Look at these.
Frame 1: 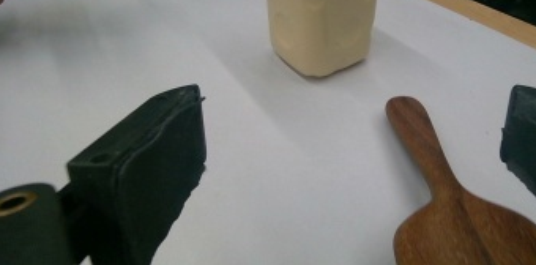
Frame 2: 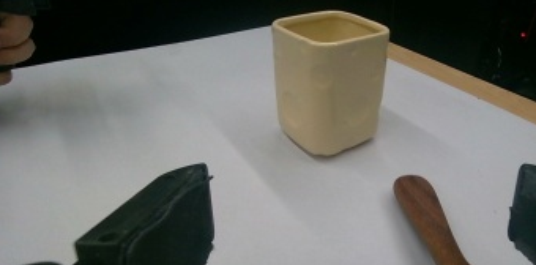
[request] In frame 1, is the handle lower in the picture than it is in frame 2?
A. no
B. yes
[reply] A
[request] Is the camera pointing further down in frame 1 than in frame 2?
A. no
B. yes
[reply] B
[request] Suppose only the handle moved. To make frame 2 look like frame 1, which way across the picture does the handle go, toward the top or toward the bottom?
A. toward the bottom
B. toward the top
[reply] B
